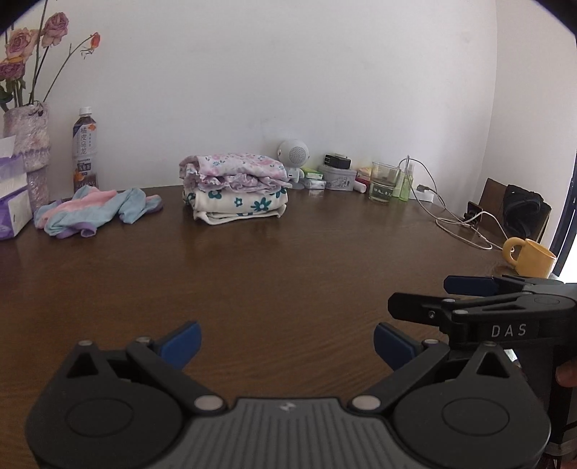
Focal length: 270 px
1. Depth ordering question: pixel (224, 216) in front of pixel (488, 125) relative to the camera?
yes
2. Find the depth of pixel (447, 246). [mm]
501 mm
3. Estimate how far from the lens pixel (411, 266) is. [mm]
384 mm
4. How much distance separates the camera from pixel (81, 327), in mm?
185 mm
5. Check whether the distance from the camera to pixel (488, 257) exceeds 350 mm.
yes
